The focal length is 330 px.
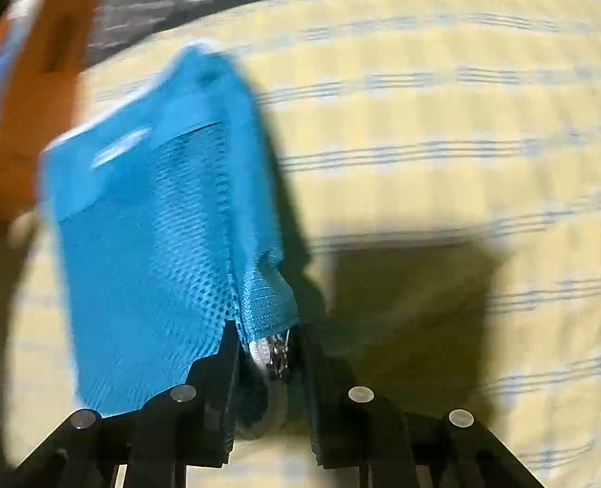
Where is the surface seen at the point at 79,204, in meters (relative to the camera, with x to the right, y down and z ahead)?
(-0.138, -0.025, 0.174)

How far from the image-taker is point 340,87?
0.179 meters

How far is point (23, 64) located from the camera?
0.588 ft

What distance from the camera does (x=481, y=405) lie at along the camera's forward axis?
13.5 cm

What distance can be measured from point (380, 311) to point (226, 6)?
254mm

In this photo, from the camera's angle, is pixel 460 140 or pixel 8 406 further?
pixel 8 406

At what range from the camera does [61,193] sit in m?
0.180

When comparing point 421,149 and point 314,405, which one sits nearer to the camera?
point 314,405

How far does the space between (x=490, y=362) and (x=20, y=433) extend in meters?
0.444

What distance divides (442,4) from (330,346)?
230mm

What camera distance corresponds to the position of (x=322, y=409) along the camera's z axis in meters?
0.077

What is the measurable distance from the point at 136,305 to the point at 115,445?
0.107 meters

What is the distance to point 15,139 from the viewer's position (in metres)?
0.175

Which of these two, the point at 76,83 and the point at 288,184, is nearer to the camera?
the point at 288,184

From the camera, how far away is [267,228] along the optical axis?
0.443 feet

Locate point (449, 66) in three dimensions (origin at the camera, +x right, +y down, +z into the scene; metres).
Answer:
(0.090, -0.104, 0.162)

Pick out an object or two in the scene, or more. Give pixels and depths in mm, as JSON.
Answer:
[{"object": "blue pouch", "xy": [159, 264], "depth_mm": 150}]

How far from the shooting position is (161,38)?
0.753 ft
